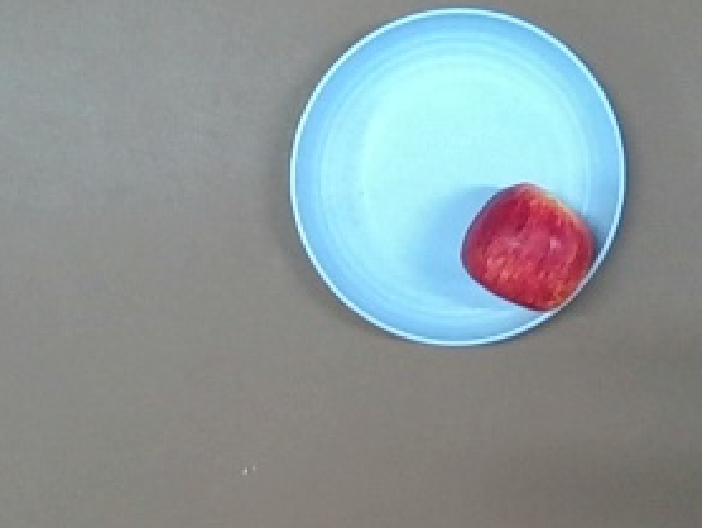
The depth at the spot at x=301, y=433 is 0.63 m.
From the spot at x=145, y=223 to the spot at x=311, y=486 it is 0.20 m.
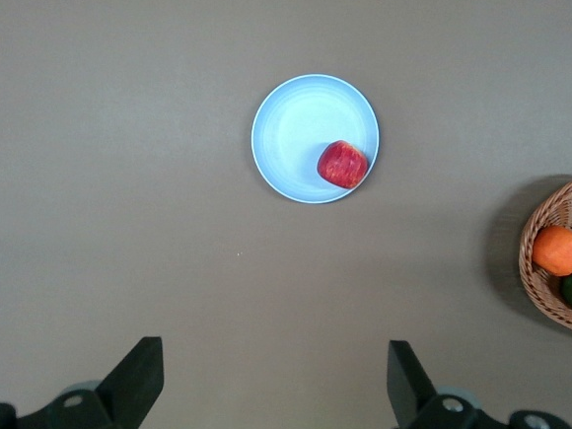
The depth at the spot at x=524, y=24 is 0.58 m.
From the spot at x=88, y=29 to the spot at x=524, y=24 it is 0.69 m.
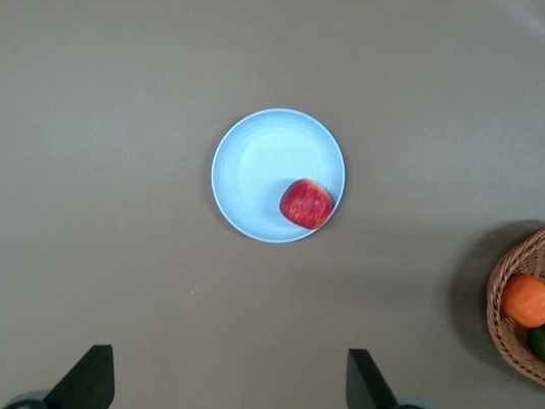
The depth at the spot at x=338, y=333 is 0.64 m.
From the spot at x=215, y=406 to the spot at x=338, y=333 it is 0.24 m.
